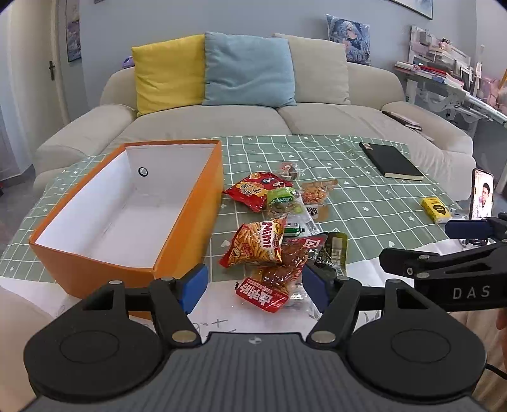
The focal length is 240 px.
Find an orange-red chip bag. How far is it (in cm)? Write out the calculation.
Pixel: (256, 242)
Opposite edges: (250, 223), (253, 263)
Span in the image = √((253 - 250)² + (263 - 223)²) = 40 px
Actual span ≈ 5.4 cm
Depth = focal length · actual span / span in the image = 240 · 5.4 / 40 = 32.4 cm
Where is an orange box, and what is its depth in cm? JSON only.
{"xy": [131, 226], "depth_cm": 39.8}
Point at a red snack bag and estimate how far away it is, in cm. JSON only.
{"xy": [250, 190], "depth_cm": 44.5}
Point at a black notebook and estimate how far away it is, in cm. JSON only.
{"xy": [393, 165], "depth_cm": 58.6}
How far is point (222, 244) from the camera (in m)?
0.372
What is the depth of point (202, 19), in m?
1.053
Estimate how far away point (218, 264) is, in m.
0.340
